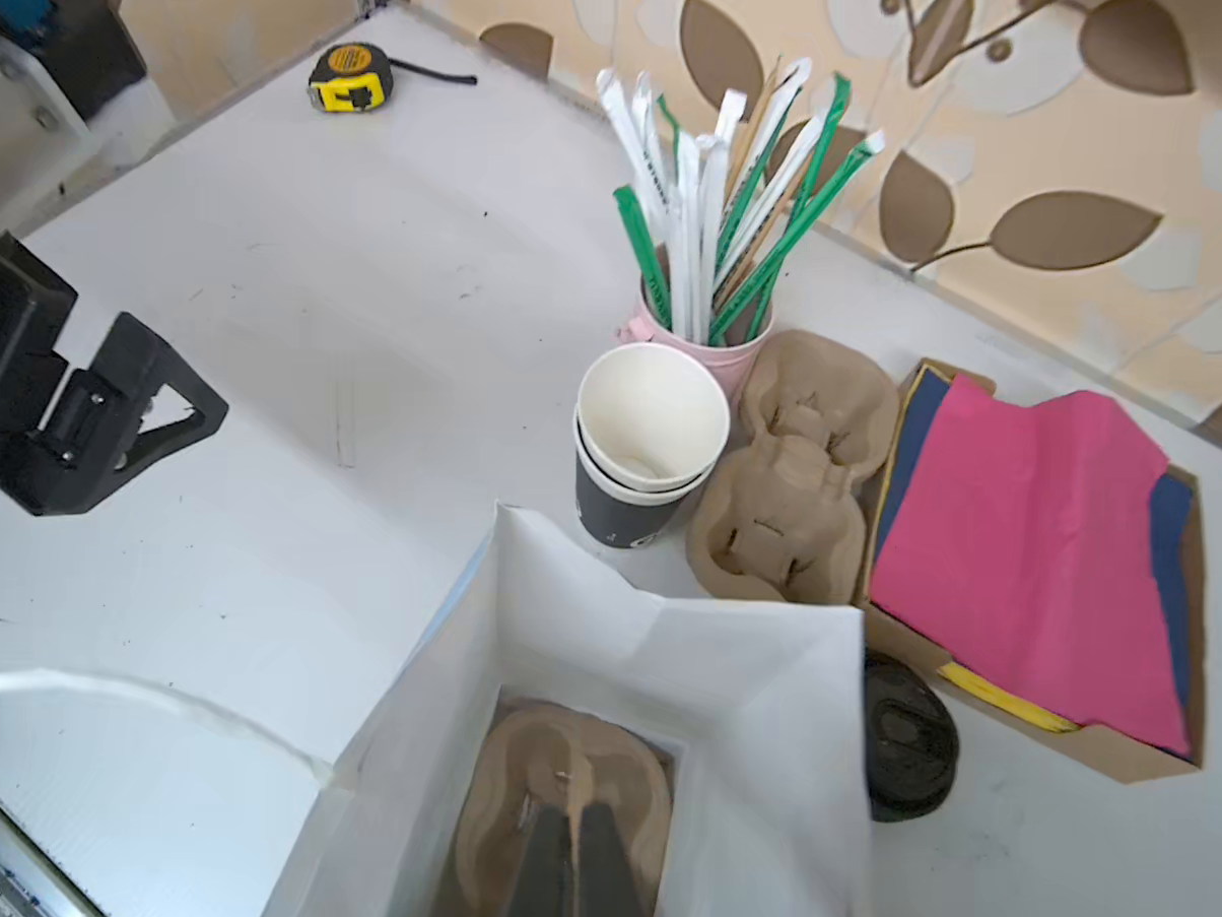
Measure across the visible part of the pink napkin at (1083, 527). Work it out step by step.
True size ≈ 20.2 cm
Edge pixels: (1016, 694), (1128, 419)
Apparent size = √((1128 - 1016)² + (694 - 419)²) = 297 px
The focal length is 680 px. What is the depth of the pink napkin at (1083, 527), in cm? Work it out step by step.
Distance from the camera = focal length × true size / apparent size = 680 × 20.2 / 297 = 46.2 cm
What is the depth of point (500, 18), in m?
0.746
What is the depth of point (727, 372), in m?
0.455
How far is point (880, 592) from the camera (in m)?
0.436
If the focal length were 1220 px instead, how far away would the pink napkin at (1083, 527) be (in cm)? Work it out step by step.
Distance from the camera = focal length × true size / apparent size = 1220 × 20.2 / 297 = 83.0 cm
